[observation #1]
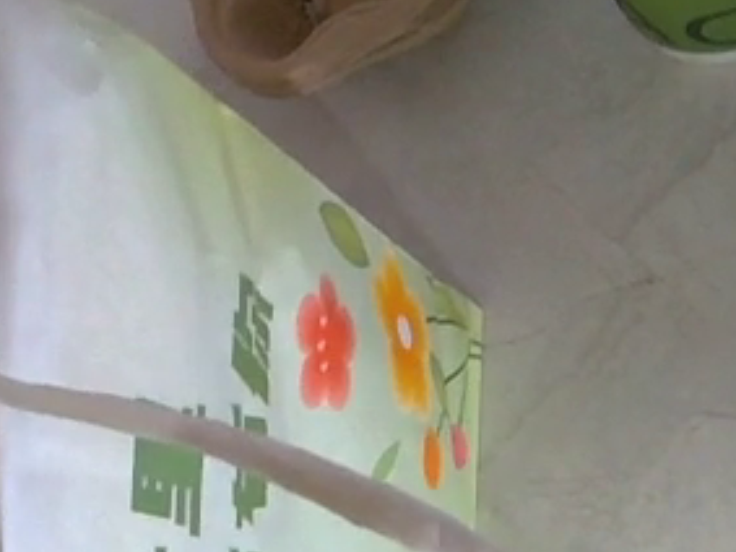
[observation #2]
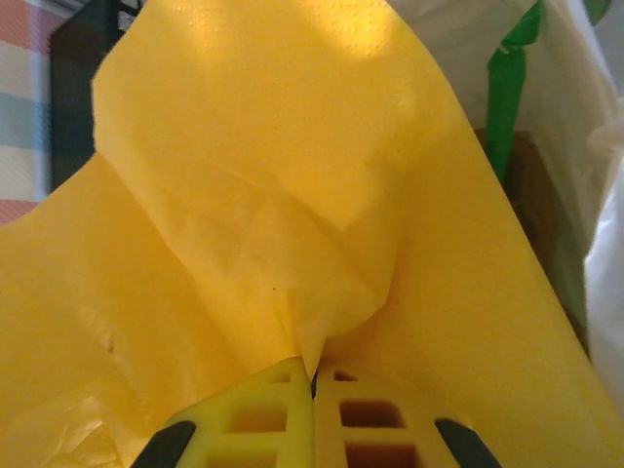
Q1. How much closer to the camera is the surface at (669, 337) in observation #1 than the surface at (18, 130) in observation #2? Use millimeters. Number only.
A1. 284

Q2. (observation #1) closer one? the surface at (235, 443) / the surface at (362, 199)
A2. surface at (235, 443)

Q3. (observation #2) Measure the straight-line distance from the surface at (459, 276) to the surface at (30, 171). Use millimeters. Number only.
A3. 742

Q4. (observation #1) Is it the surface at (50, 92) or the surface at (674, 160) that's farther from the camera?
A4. surface at (674, 160)

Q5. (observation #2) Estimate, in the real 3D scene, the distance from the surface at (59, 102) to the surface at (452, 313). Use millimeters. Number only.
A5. 702

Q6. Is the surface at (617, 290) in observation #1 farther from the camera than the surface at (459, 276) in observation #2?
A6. Yes

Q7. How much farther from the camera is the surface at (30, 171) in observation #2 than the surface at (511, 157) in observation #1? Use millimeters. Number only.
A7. 259

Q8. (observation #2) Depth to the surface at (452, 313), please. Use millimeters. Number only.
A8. 96

